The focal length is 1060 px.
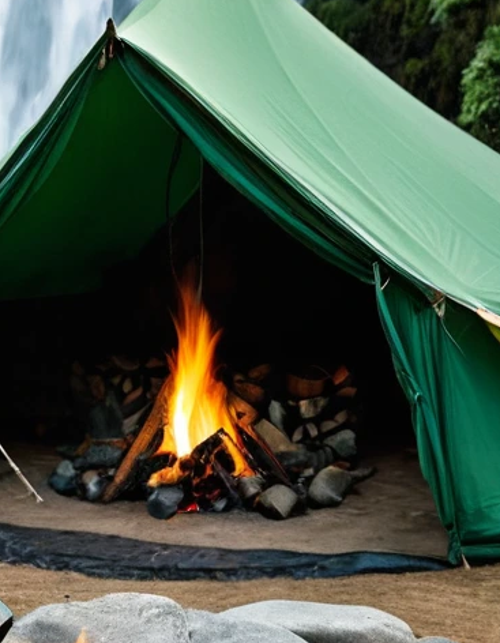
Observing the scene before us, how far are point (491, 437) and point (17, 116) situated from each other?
46.4 feet

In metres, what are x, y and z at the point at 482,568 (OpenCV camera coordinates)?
(1.05, 1.13, 5.01)

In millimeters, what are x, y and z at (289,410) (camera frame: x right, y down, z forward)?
(243, 575, 6926)

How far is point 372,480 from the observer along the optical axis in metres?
6.67

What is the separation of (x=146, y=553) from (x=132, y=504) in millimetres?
1131

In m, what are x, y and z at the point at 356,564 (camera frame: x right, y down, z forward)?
(0.49, 1.14, 5.06)

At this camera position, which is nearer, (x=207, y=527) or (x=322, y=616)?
(x=322, y=616)

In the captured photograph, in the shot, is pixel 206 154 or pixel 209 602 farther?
pixel 206 154

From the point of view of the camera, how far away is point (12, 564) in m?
5.14

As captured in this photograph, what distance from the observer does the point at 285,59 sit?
21.0 ft

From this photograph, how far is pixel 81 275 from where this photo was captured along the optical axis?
27.5 ft

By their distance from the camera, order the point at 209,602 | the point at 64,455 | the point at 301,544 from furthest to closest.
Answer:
the point at 64,455, the point at 301,544, the point at 209,602

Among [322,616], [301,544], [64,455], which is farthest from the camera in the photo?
[64,455]

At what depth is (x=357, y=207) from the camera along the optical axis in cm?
535

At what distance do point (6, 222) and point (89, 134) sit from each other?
0.87 m

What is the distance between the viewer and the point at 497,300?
5.20m

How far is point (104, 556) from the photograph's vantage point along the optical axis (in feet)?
17.1

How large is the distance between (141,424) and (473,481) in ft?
8.85

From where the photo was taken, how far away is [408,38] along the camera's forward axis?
1434 cm

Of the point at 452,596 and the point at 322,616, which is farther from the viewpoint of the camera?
the point at 452,596

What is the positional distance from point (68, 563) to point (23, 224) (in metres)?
2.85

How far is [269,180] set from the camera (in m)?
5.35

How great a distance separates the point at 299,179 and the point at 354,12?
1039 cm
